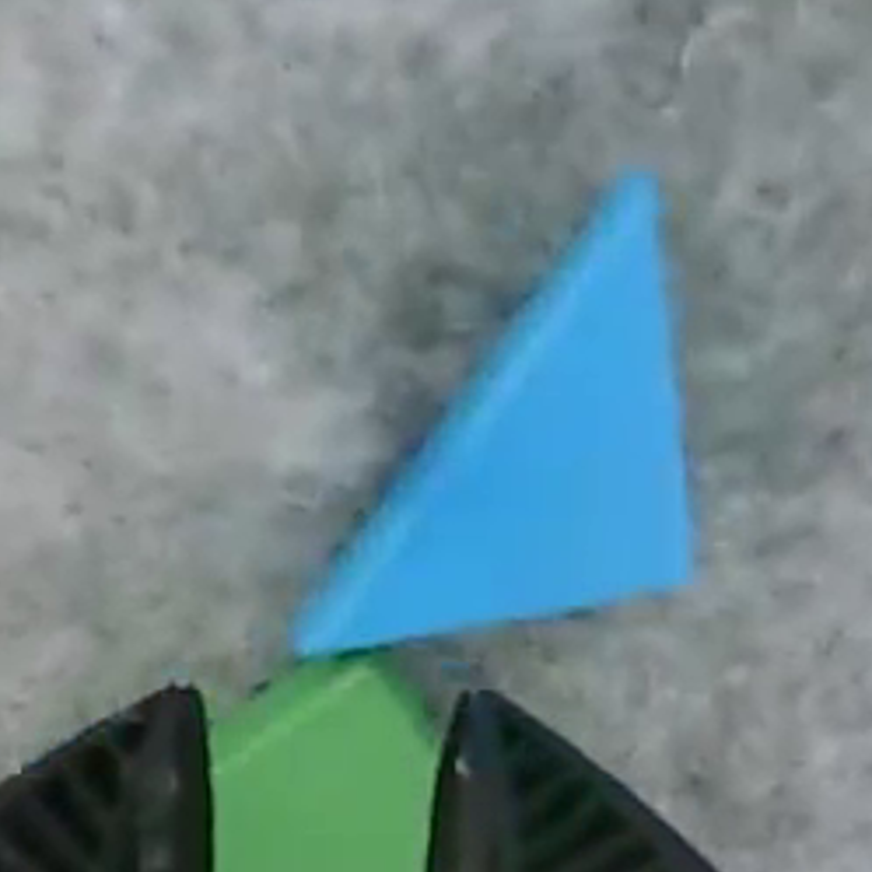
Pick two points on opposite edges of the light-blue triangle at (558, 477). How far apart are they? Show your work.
Real size ≈ 2.5 cm
Edges: (457, 403), (689, 574)
Size in pixels = sqrt((689 - 457)^2 + (574 - 403)^2) = 288 px
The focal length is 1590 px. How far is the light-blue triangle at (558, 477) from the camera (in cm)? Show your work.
Depth = focal length * real size / size in pixels = 1590 * 2.5 / 288 = 13.8 cm
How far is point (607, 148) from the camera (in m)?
0.131
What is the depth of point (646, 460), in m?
0.131
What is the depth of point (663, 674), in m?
0.149
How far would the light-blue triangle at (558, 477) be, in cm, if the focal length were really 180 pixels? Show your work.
Depth = focal length * real size / size in pixels = 180 * 2.5 / 288 = 1.6 cm
